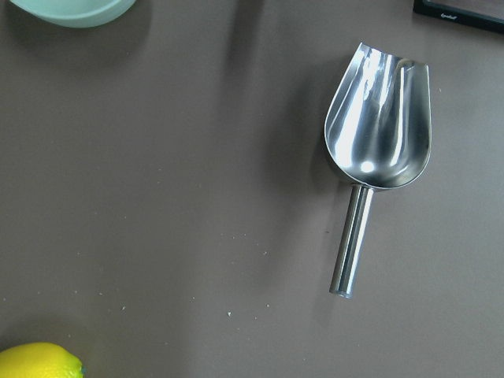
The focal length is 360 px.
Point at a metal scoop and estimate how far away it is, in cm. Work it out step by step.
Position in the image: (378, 134)
Opposite edges: (335, 170), (424, 170)
Size in pixels = 424 - 335 = 89 px
Real size ≈ 7.8 cm
Distance = focal length · real size / size in pixels = 360 · 7.8 / 89 = 31.6 cm
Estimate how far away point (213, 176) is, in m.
0.346
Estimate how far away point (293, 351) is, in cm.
34.4
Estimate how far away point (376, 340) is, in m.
0.350
